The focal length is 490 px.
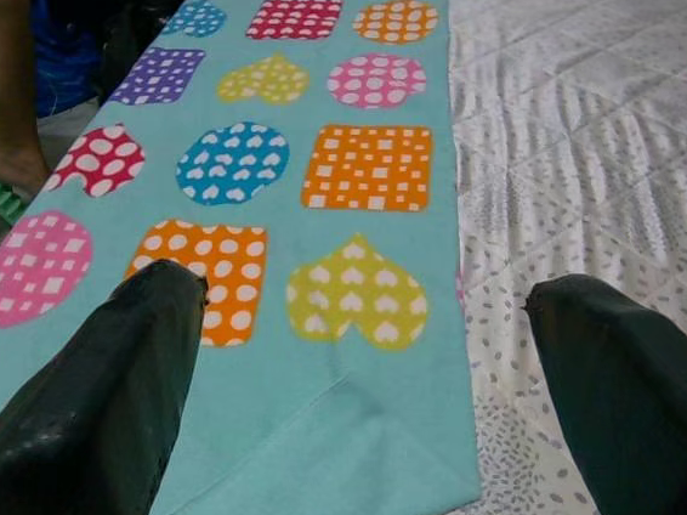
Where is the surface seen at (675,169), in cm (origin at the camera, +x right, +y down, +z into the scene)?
(34.5, -9.1, 52.5)

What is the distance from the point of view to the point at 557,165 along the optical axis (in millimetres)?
538

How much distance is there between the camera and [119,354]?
64 millimetres

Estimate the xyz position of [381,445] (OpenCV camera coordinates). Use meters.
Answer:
(0.027, 0.136, 0.355)

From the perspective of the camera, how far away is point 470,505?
0.333 meters

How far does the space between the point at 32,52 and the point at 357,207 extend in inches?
28.83

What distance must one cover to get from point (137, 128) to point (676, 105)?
649mm

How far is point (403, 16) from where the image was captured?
2.469 ft

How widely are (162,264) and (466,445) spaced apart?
320 mm

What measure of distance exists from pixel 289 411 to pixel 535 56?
1.887ft

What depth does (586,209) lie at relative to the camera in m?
0.496

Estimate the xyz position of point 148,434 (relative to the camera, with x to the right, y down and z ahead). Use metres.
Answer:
(-0.029, 0.026, 0.071)

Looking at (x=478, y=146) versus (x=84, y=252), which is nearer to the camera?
(x=84, y=252)

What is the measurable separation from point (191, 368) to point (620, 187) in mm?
529

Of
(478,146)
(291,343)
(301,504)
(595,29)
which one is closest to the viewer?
(301,504)

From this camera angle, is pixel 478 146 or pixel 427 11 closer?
pixel 478 146

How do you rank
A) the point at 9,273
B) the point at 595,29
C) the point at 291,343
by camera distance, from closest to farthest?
the point at 291,343, the point at 9,273, the point at 595,29

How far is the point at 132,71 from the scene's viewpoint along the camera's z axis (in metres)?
0.700

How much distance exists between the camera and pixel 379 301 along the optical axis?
434 millimetres

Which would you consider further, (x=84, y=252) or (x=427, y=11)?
(x=427, y=11)

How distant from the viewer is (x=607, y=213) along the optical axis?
49.2 centimetres

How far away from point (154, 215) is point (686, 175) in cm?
55.2

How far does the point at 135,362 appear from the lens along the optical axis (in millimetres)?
65
